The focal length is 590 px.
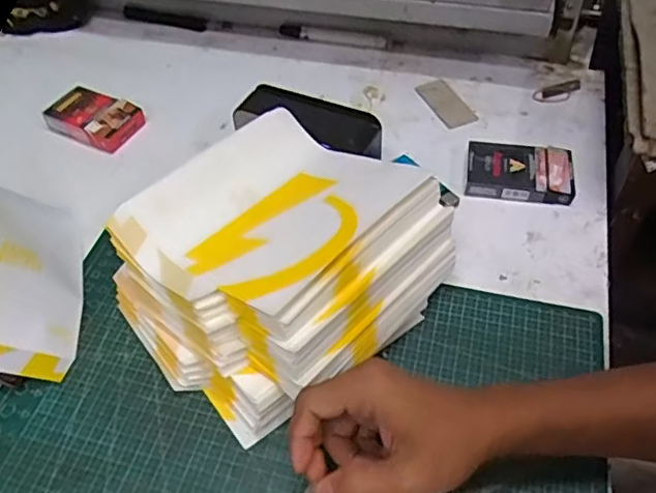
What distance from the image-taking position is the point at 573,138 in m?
0.634

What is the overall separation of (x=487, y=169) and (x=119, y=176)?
0.378 metres

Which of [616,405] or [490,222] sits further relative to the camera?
[490,222]

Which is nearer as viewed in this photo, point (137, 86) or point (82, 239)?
point (82, 239)

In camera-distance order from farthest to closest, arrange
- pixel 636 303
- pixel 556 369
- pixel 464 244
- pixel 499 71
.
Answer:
pixel 636 303, pixel 499 71, pixel 464 244, pixel 556 369

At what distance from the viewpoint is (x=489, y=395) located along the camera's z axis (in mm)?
372

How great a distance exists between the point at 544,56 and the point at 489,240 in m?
0.328

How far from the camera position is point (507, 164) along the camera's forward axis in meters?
0.579

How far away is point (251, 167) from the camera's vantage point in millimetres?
514

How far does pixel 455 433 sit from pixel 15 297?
0.351 meters

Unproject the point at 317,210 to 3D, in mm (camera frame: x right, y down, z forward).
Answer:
(-8, -27, 447)

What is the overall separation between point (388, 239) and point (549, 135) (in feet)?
1.037

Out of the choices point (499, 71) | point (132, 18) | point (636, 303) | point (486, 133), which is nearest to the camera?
point (486, 133)

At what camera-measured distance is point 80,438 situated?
432 millimetres

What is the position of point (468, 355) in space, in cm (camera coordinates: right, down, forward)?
(10.9, 8.5, 46.1)

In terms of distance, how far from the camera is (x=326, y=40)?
2.530ft

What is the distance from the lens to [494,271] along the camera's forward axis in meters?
0.516

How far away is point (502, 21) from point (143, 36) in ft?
1.521

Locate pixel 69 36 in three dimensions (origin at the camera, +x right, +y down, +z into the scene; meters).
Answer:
(-0.353, -0.286, 0.810)

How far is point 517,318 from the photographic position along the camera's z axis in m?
0.484

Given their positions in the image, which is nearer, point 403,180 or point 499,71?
point 403,180

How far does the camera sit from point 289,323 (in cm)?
37.4

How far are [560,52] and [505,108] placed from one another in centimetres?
12.9
